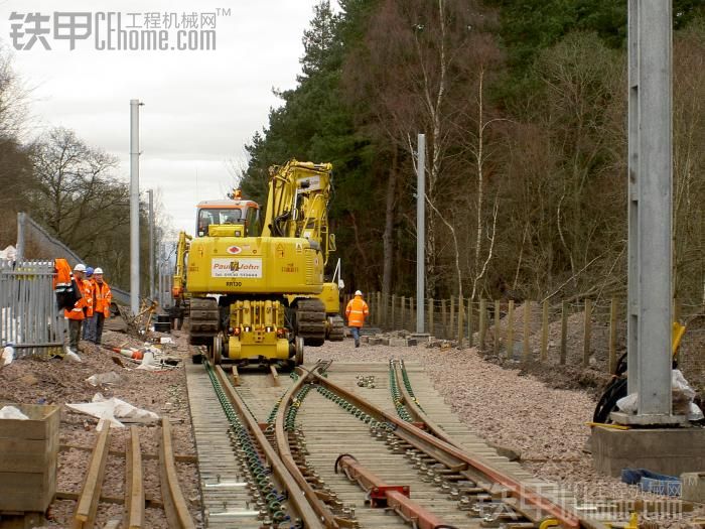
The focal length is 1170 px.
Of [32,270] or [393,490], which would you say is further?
[32,270]

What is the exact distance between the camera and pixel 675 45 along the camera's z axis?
35625mm

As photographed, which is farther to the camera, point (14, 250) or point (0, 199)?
point (0, 199)

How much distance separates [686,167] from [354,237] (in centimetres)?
3393

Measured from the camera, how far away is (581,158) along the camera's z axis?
43.4m

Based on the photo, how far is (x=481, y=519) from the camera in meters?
8.99

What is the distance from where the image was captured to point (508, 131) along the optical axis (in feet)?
146

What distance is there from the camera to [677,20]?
143 ft

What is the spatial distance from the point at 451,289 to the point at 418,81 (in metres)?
9.52

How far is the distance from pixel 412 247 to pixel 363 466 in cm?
4636

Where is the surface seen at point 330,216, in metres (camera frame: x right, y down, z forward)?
(-1.11, -2.49, 59.91)

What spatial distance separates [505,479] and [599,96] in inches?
1337

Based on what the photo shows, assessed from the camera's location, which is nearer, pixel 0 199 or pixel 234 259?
pixel 234 259

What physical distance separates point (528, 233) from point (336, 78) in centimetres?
1725

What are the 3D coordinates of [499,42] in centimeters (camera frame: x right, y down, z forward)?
(570, -862, 4534)

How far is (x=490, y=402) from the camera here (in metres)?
18.1

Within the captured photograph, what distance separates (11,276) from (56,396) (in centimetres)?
426

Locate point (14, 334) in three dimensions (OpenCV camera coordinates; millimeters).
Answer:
(-5859, 1205, 20203)

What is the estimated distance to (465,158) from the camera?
47.7 metres

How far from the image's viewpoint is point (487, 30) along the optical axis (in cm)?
4484

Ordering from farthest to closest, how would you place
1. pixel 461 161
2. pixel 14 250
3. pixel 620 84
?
pixel 461 161 > pixel 620 84 > pixel 14 250

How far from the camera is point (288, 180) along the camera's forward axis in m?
30.5

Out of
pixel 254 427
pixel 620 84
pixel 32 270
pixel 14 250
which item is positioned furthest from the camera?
pixel 620 84
